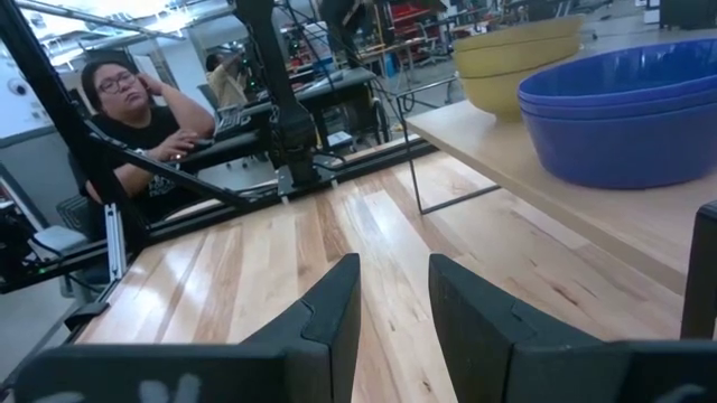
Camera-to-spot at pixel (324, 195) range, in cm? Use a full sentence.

The spot at pixel (324, 195) lies at roughly 75.0 centimetres from the camera.

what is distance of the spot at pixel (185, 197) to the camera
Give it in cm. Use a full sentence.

The spot at pixel (185, 197) is at a depth of 96.9 centimetres.

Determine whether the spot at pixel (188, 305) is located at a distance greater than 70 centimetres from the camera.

no

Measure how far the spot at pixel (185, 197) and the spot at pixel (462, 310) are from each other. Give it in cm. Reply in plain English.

Straight-line distance, the spot at pixel (185, 197) to the spot at pixel (462, 310): 101.7 centimetres.

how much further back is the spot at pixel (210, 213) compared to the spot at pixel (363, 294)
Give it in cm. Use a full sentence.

The range offset of the spot at pixel (210, 213) beyond the spot at pixel (363, 294) is 36.9 centimetres.

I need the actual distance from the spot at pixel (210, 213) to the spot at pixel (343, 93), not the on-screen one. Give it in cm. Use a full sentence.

The straight-line distance between the spot at pixel (210, 213) and the spot at pixel (343, 93) is 66.6 centimetres.

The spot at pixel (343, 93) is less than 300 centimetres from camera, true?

yes

